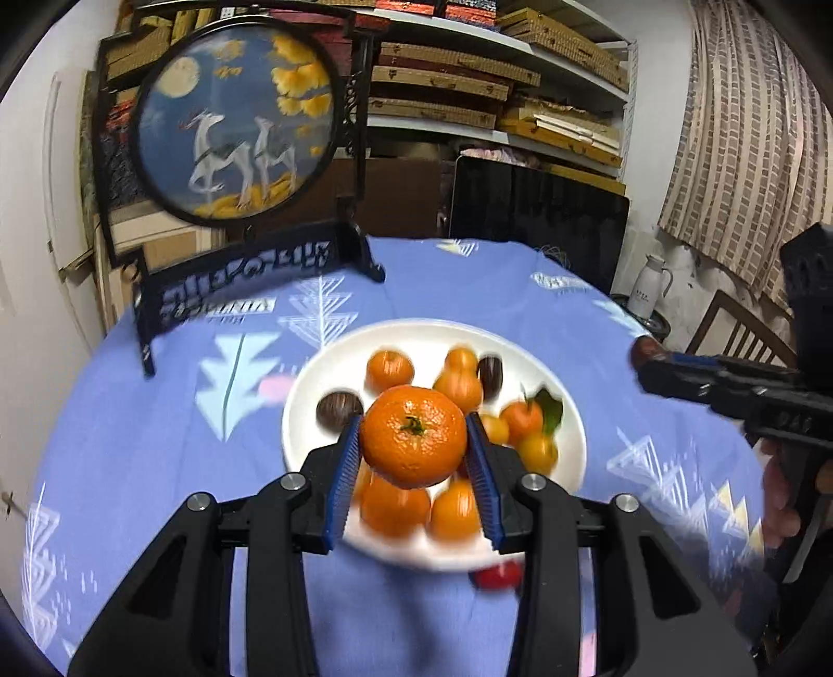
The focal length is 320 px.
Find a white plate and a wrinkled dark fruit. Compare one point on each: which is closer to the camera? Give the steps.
White plate: at (337, 367), depth: about 30.2 cm
Wrinkled dark fruit: at (333, 410), depth: about 25.3 cm
Depths: 25.3 < 30.2
Closer: wrinkled dark fruit
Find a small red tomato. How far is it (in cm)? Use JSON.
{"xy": [504, 577], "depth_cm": 15.7}
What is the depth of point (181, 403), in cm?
26.4
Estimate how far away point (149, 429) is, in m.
0.229
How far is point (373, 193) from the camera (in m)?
1.131
